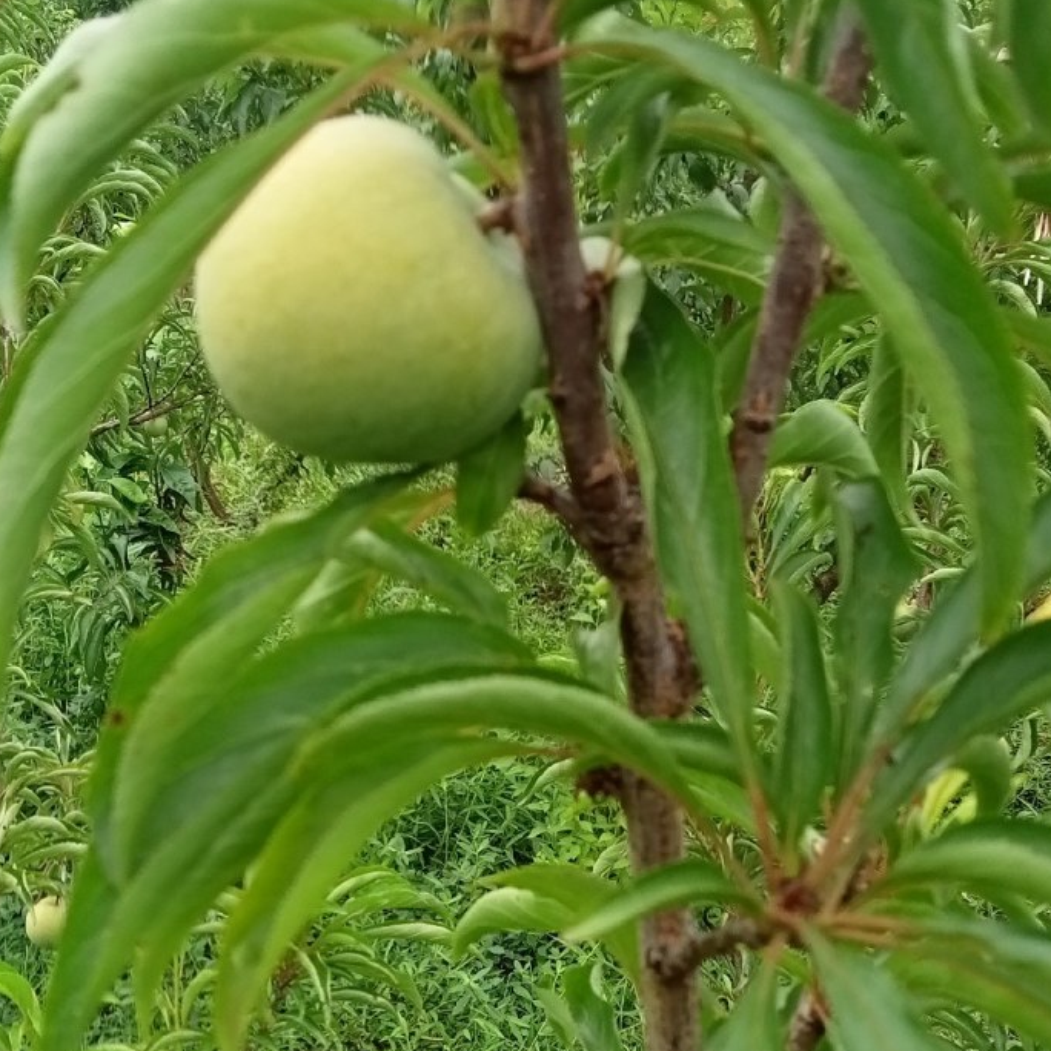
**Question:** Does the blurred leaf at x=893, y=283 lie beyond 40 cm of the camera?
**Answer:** No

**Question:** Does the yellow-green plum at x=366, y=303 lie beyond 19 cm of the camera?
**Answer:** Yes

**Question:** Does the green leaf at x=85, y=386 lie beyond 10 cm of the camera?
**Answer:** Yes

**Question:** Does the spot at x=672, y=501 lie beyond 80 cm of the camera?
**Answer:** No

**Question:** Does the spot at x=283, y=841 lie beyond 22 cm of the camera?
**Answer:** Yes

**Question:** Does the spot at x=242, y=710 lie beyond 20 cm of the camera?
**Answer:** Yes

